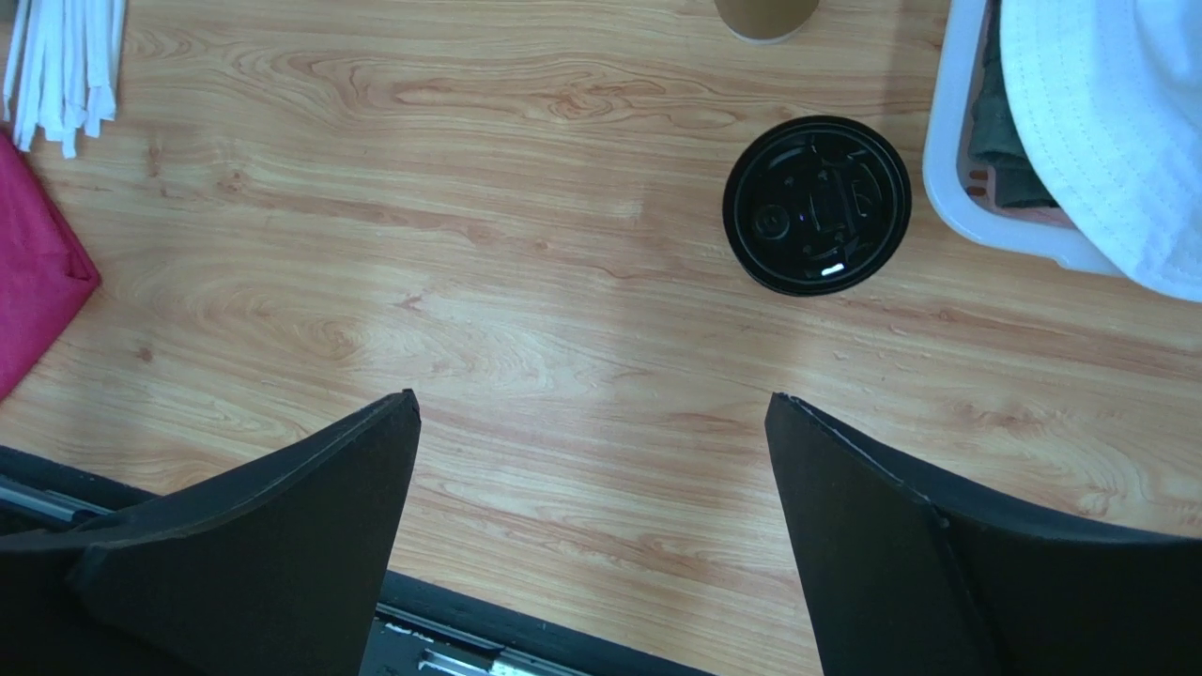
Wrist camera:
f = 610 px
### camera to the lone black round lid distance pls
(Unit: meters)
About 0.32 meters

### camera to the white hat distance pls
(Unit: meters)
About 0.25 meters

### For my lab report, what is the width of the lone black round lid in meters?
About 0.09 meters

